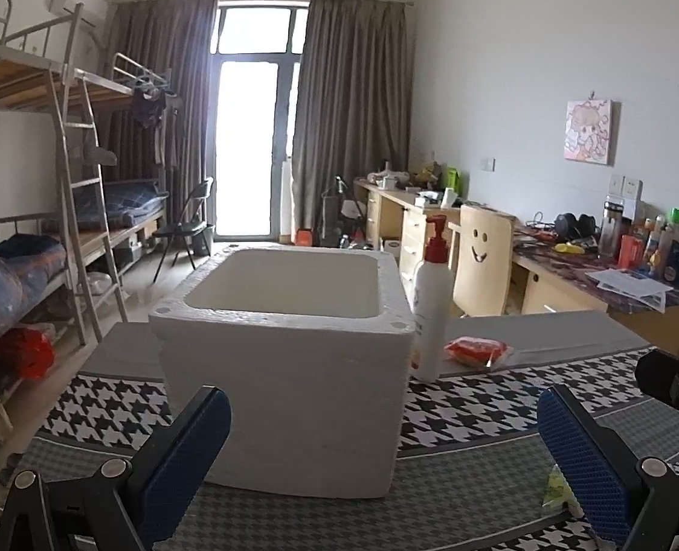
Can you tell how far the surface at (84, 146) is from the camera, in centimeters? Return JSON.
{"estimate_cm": 156.1}
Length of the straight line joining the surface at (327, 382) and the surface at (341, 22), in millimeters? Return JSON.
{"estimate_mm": 3967}
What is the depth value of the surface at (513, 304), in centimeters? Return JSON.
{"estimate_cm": 115.9}
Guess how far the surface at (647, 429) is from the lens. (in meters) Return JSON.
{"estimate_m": 0.298}
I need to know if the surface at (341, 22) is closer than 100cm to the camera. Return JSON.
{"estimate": false}
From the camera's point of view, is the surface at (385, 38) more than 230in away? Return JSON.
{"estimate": false}
